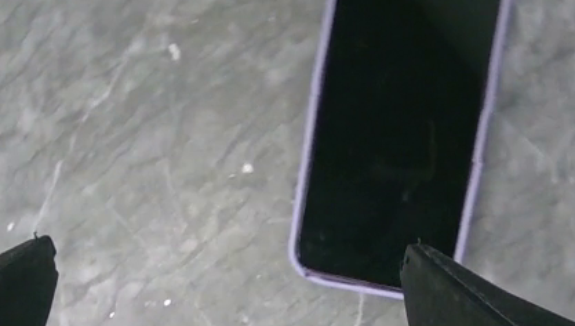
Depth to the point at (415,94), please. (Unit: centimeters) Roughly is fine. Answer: 26 cm
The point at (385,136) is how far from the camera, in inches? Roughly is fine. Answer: 10 in
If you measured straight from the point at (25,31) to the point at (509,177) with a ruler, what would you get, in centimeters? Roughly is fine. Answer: 25 cm
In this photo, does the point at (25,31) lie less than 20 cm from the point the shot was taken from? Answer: No
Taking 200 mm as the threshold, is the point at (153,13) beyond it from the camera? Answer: Yes
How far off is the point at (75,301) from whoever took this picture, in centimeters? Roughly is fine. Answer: 30 cm
